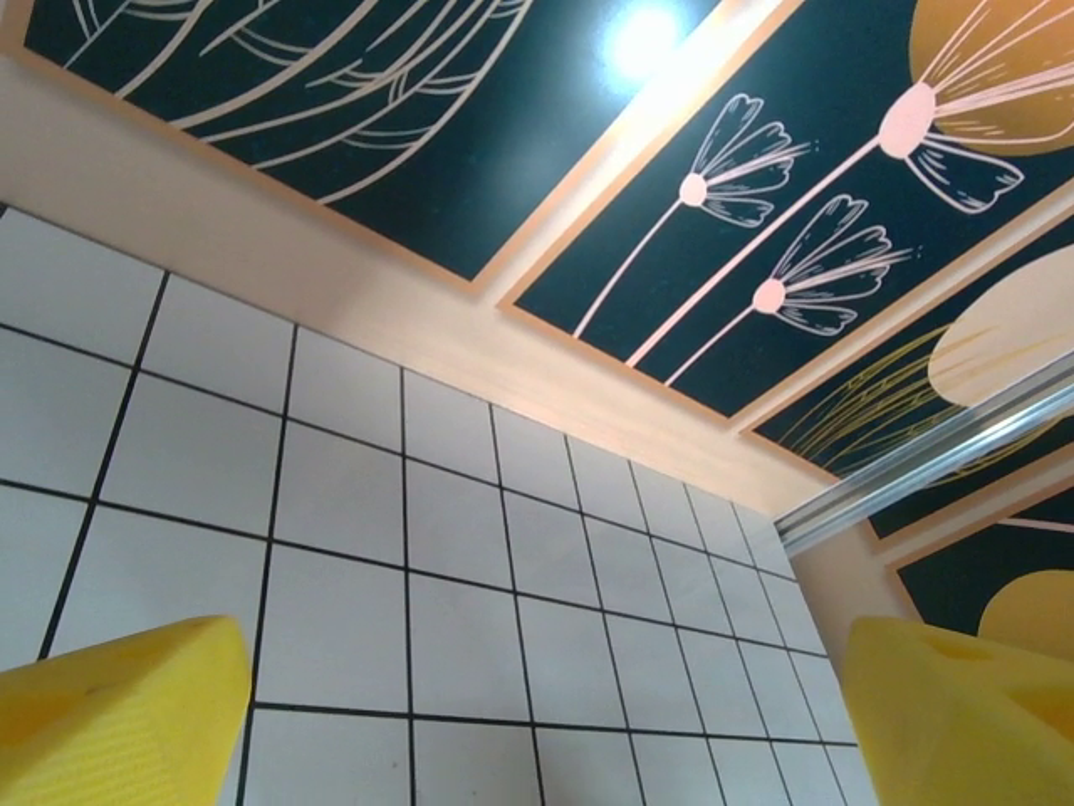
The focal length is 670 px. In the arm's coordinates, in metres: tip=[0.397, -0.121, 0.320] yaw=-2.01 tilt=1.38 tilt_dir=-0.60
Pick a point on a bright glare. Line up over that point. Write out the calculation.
Bright glare: pixel (646, 42)
Where the gripper would land: below the image
Gap right in the image ≈ 0.057 m
Gap up in the image ≈ 0.415 m
Image right, in the arm's axes = (cos(yaw), sin(yaw)) = (cos(-2.01), sin(-2.01)) = (-0.425, -0.905)
Image up, in the arm's axes = (-sin(yaw), cos(yaw)) = (0.905, -0.425)
Move = gap right * image right + gap up * image up = 0.057 * (-0.425, -0.905) + 0.415 * (0.905, -0.425) = (0.351, -0.228) m
New position = tip + move = (0.397, -0.121) + (0.351, -0.228) = (0.748, -0.349) m
Distance to move = sqrt(0.351^2 + (-0.228)^2) = 0.419 m
Already lined up (within 0.02 m)? 0.419 >= 0.02, so no
